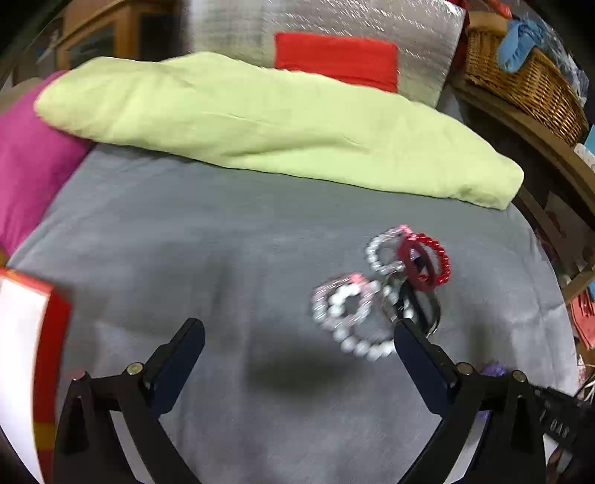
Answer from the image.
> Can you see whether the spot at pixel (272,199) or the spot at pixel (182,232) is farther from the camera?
The spot at pixel (272,199)
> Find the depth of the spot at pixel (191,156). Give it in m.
0.253 m
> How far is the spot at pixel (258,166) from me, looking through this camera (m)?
0.262 m
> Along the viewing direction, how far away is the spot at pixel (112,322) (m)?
0.130 m
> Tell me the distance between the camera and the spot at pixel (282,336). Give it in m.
0.149 m
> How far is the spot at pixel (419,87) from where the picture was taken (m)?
0.578 m
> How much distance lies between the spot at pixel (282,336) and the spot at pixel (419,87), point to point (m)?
0.921 m
